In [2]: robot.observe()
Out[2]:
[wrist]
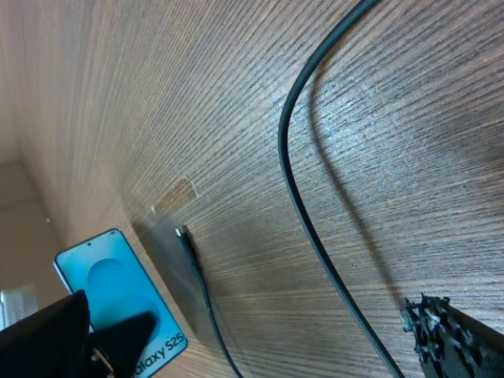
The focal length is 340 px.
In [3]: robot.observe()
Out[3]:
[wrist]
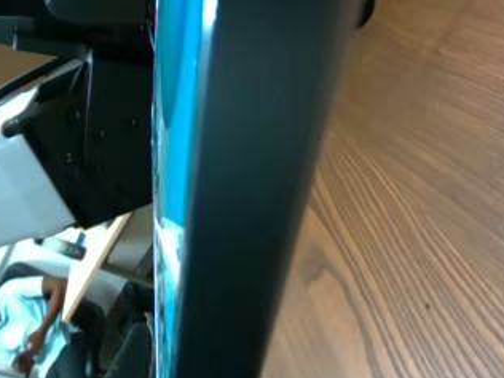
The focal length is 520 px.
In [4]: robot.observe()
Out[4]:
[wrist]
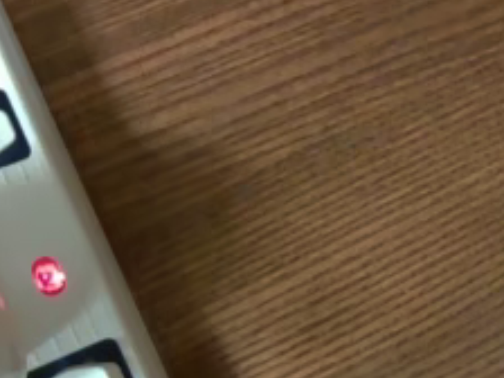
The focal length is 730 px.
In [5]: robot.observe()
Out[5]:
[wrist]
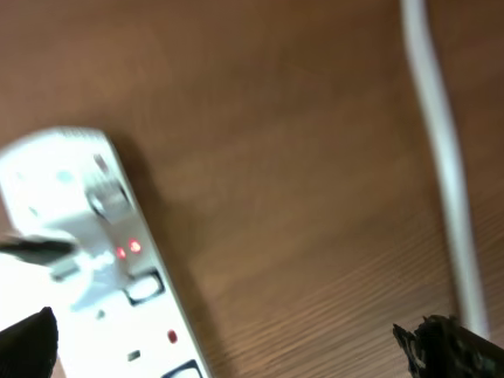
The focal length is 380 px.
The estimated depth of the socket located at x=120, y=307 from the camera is 20 centimeters.
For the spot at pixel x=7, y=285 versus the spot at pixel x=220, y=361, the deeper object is the spot at pixel x=220, y=361.
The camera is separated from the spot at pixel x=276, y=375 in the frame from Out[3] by 57 centimeters.
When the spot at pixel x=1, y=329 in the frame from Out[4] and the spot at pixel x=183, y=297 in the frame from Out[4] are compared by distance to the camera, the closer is the spot at pixel x=1, y=329 in the frame from Out[4].
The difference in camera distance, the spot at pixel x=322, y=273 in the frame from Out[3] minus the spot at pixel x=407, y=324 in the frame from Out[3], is 13 centimeters.
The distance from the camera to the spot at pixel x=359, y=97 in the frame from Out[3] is 65 centimeters.
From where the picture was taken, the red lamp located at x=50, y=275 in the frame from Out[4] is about 15 centimeters away.
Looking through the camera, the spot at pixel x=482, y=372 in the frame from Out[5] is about 7 centimeters away.
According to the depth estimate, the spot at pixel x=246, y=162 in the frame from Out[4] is 17 centimeters from the camera.
